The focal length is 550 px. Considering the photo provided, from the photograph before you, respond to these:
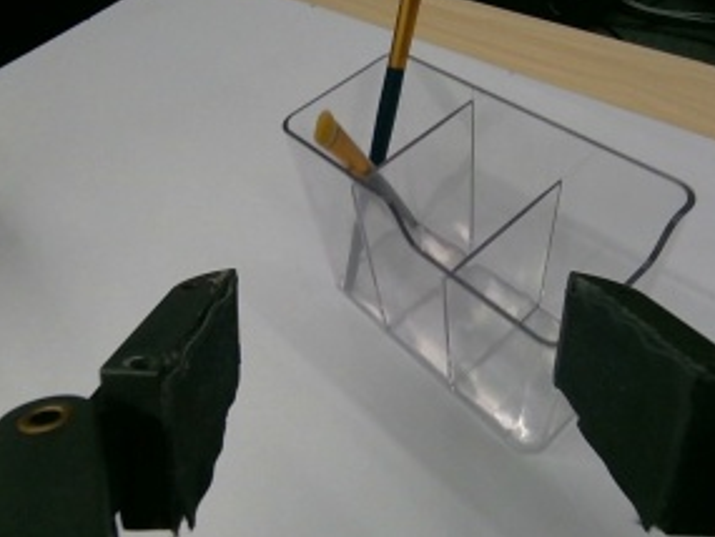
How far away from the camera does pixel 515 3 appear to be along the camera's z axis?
138.1 cm

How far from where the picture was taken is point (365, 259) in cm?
21.9

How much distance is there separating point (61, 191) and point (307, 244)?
0.191 meters

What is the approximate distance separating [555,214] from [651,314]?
0.122 metres

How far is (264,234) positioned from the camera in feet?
1.013

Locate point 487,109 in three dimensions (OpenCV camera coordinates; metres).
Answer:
(0.047, -0.058, 0.198)

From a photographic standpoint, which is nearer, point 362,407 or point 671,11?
point 362,407

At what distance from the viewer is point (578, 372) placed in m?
0.095

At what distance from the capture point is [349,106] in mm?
220

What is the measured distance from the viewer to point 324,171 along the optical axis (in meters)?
0.193

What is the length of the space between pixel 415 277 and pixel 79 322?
0.668 ft

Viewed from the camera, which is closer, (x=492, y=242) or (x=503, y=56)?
(x=492, y=242)

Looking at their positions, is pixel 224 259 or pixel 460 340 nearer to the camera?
pixel 460 340

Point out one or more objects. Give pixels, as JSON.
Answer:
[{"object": "clear plastic organiser", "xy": [492, 267]}]

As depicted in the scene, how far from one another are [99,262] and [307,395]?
6.41 inches

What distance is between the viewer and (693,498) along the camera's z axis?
71 millimetres

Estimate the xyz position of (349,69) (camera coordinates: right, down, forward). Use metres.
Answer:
(-0.006, -0.147, 0.399)

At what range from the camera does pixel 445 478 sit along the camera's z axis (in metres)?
0.213
